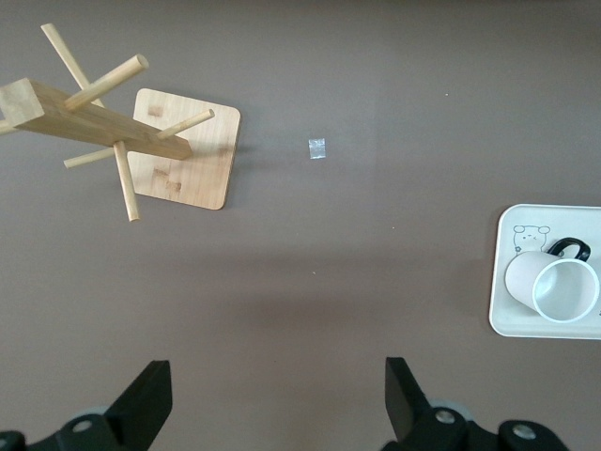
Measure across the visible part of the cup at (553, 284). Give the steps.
Physical size ≈ 10.6 cm
Edge pixels: (542, 252), (567, 322)
Size in the image = sqrt((567 - 542)^2 + (322 - 252)^2) = 74 px
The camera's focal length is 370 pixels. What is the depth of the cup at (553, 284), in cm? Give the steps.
Distance = focal length * physical size / size in the image = 370 * 10.6 / 74 = 53.0 cm
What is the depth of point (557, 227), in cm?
58.4
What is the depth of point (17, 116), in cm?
23.5
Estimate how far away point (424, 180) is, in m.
0.576
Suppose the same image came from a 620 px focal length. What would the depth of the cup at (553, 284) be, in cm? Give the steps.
Distance = focal length * physical size / size in the image = 620 * 10.6 / 74 = 88.8 cm
